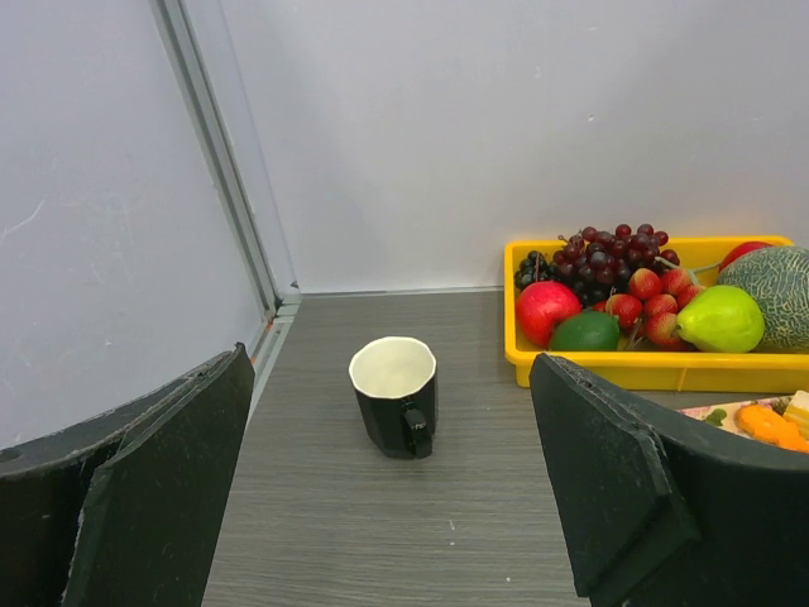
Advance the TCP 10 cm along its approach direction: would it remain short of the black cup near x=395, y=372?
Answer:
yes
